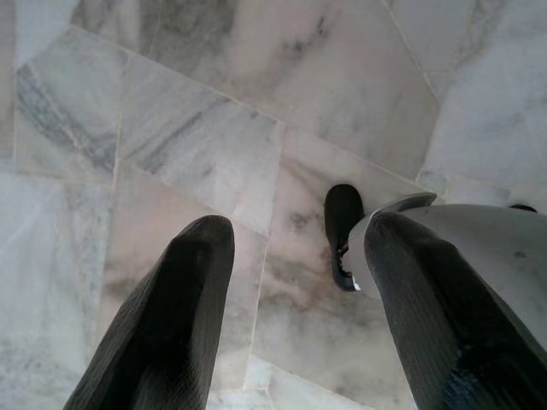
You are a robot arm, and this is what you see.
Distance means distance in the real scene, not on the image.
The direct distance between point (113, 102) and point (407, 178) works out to 0.605 m.
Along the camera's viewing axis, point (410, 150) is 0.664 m out.
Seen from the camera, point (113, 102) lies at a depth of 0.703 m.
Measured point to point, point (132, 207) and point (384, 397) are 0.635 m apart.
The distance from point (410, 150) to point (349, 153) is 0.117 m.
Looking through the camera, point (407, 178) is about 0.666 m away.
